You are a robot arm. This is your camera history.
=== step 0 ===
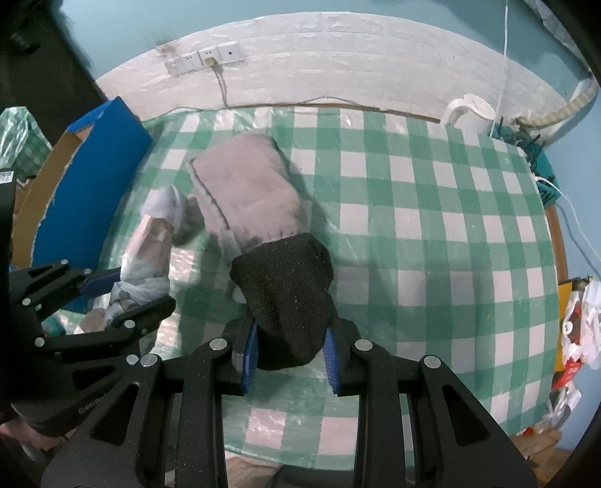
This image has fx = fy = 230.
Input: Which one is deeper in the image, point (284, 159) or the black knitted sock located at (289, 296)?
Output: point (284, 159)
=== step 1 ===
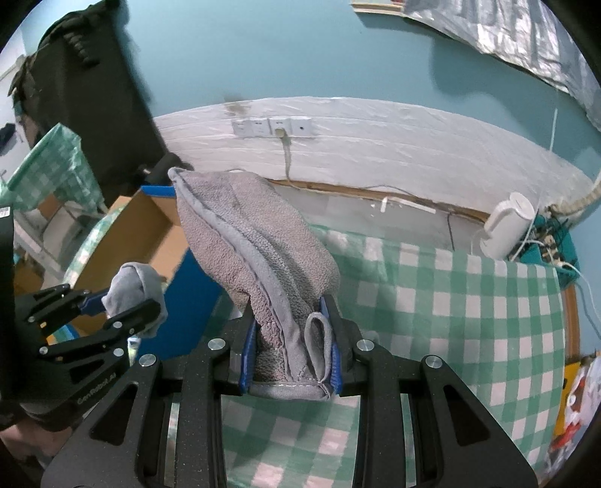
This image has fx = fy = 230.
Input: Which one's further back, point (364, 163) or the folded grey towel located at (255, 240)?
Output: point (364, 163)
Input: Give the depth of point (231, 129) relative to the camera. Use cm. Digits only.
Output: 86.9
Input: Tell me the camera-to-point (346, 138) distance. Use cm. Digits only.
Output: 74.1
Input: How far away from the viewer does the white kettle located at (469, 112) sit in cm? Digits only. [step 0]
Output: 43.6
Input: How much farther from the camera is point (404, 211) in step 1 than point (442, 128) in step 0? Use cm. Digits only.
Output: 60.2
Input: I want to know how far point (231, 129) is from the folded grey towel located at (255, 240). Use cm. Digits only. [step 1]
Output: 91.1
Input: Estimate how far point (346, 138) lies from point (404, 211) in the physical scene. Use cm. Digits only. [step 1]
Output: 36.9
